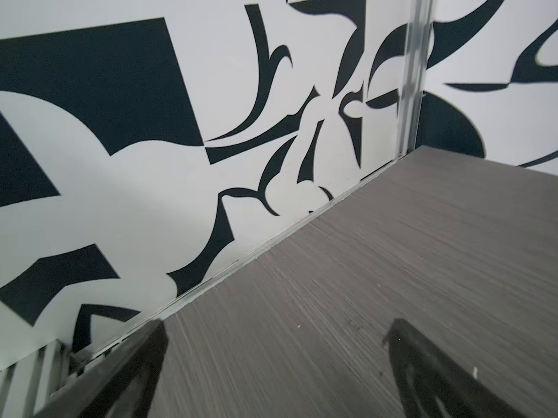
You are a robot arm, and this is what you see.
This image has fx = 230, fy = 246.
<question>What's the camera depth reading for the surface at (421, 161)? Tell me briefly.</question>
<answer>About 484 millimeters.</answer>
<question>Is the surface at (549, 337) further away from the camera than the surface at (442, 394)?</question>
<answer>yes</answer>
<question>How far back from the lens is the surface at (245, 185)? Tell me briefly.</question>
<answer>Roughly 379 millimeters from the viewpoint.</answer>
<question>the surface at (319, 144) further from lens than the surface at (142, 199)</question>
<answer>yes</answer>
<question>Need depth of the surface at (280, 207) from the camera. Tell me briefly.</question>
<answer>Somewhere near 444 millimeters.</answer>
<question>How far are the surface at (245, 185) and the surface at (421, 161) from each other? Tell me briefly.</question>
<answer>364 millimeters</answer>
